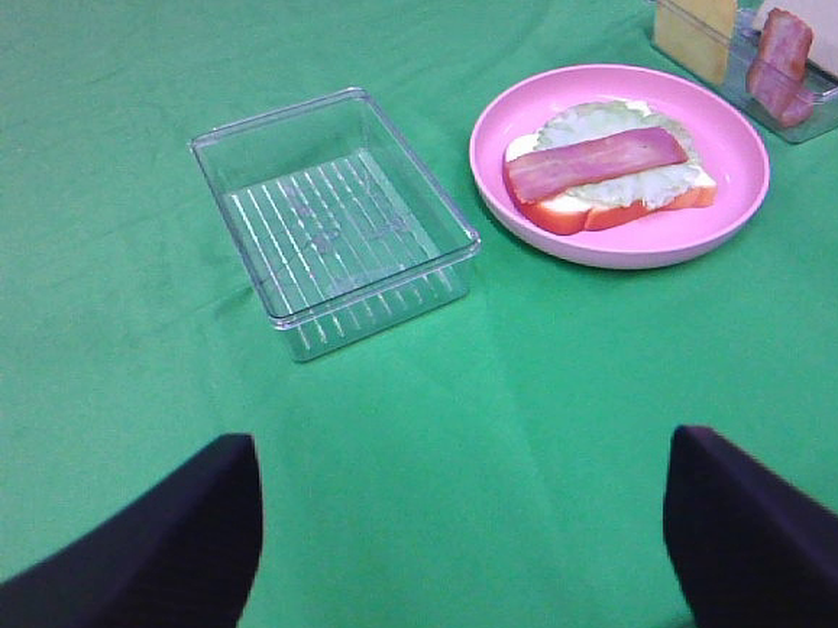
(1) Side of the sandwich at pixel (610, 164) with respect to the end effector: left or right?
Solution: Right
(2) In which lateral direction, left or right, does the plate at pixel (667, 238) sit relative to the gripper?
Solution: Right
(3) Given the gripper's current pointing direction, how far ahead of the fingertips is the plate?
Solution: 14.6 inches
